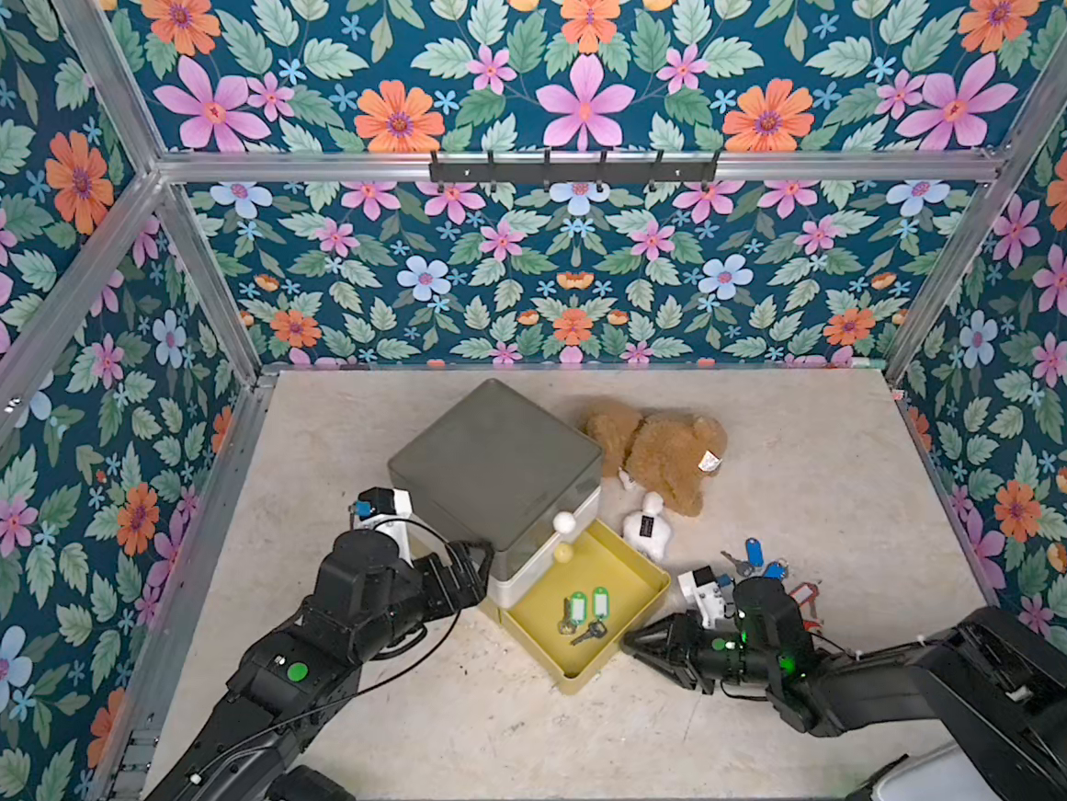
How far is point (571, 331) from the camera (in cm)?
121.5
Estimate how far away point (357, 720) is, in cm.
85.0
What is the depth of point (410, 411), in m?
1.17
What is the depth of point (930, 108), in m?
0.91
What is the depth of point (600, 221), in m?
1.05
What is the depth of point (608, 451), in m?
0.99
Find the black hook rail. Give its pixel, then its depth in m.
(493, 173), 0.940 m
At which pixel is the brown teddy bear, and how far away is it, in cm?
(666, 454), 97.0 cm
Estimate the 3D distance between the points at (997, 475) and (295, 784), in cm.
103.2
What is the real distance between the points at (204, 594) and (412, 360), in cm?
53.1
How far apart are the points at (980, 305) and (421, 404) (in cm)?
90.8
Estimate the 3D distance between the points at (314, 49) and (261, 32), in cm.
6.3
